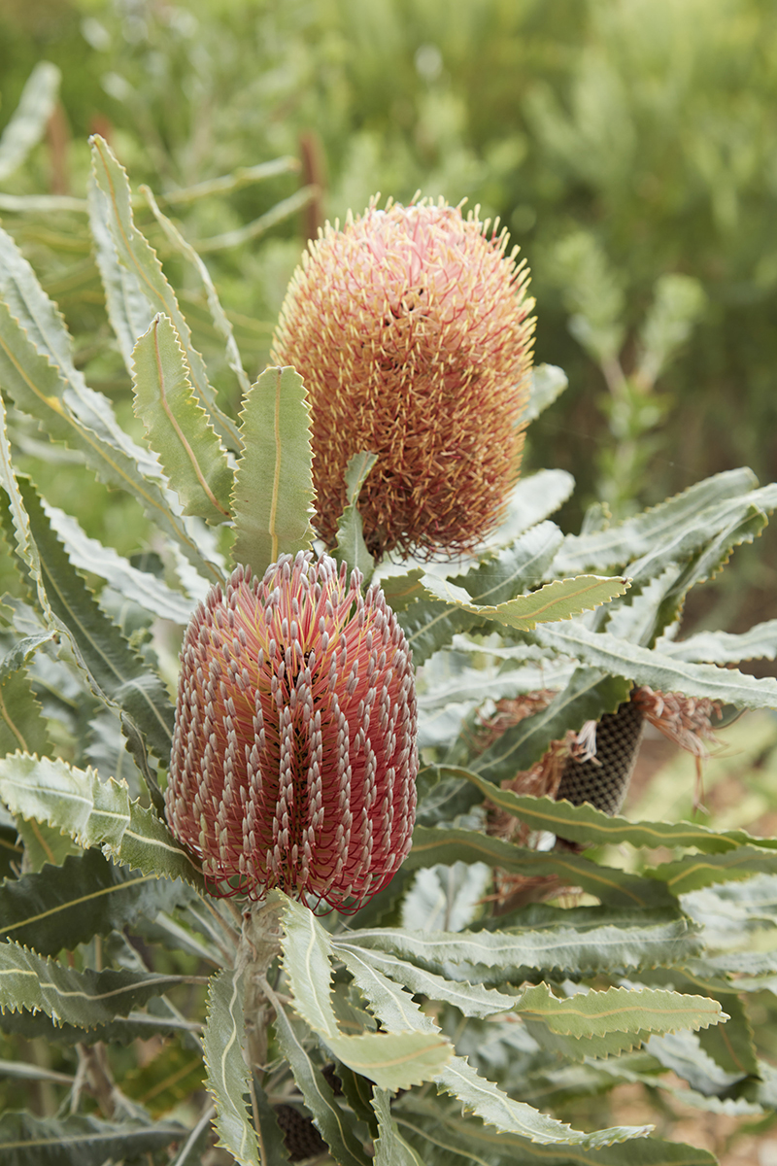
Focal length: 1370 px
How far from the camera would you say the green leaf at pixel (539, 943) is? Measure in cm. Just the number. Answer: 45.5
